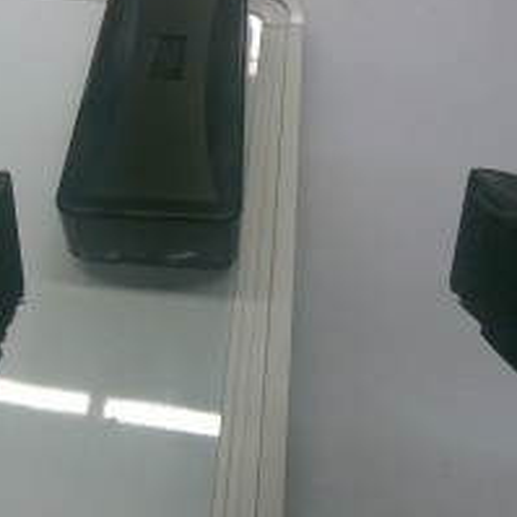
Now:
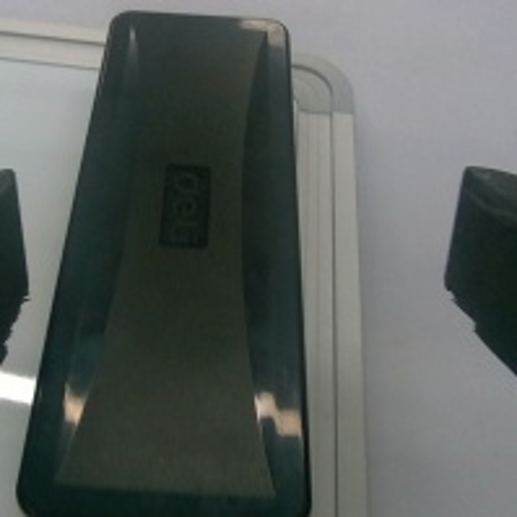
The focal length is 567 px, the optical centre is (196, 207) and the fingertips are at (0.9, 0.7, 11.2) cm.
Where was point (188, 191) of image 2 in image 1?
[170, 49]
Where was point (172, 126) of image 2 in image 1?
[161, 14]
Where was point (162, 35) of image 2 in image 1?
out of view
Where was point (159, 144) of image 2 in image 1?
[151, 24]
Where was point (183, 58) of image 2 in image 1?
out of view
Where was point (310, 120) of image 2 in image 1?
[270, 32]
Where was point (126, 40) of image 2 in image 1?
out of view
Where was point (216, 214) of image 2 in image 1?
[189, 61]
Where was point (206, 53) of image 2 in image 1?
out of view
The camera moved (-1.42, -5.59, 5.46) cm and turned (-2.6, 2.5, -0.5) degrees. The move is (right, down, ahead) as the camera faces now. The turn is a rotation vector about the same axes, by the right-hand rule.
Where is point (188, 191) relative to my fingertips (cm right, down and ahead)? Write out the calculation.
Same point in image 1: (170, 49)
Lens distortion: small
Corrected for the turn = (170, 49) rotated by (2.6, -2.5, 0.5) degrees = (146, 20)
Parallax in y = 20 - 191 = -171 px
Pixels from centre = 20 - 207 = -187 px
Depth = (focal length * move down - pixels from centre * move ahead) / parallax = (567 * (-5.59) - (-187) * 5.46) / (-171) = (-3169.53 - (-1021.02)) / (-171) = -2148.51 / (-171) = 12.6 cm
Right of the camera = (x - centre x) * depth / focal length = (188 - 196) * 12.6 / 567 = -0.2 cm
Down from the camera = (y - centre y) * depth / focal length = (191 - 207) * 12.6 / 567 = -0.4 cm
Offset = (right, down, depth) - fingertips = (-0.2, -0.4, 12.6) - (0.9, 0.7, 11.2) = (-1.1, -1.1, 1.4) cm
Between the fingers? no
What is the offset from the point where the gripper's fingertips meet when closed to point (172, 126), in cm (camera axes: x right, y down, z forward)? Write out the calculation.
Same point in image 1: (161, 14)
Lens distortion: small
Corrected for the turn = (161, 14) rotated by (2.6, -2.5, 0.5) degrees = (137, -16)
Parallax in y = -16 - 126 = -142 px
Pixels from centre = -16 - 207 = -223 px
Depth = (focal length * move down - pixels from centre * move ahead) / parallax = (567 * (-5.59) - (-223) * 5.46) / (-142) = (-3169.53 - (-1217.58)) / (-142) = -1951.95 / (-142) = 13.7 cm
Right of the camera = (x - centre x) * depth / focal length = (172 - 196) * 13.7 / 567 = -0.6 cm
Down from the camera = (y - centre y) * depth / focal length = (126 - 207) * 13.7 / 567 = -2.0 cm
Offset = (right, down, depth) - fingertips = (-0.6, -2.0, 13.7) - (0.9, 0.7, 11.2) = (-1.5, -2.7, 2.5) cm
Between the fingers? no
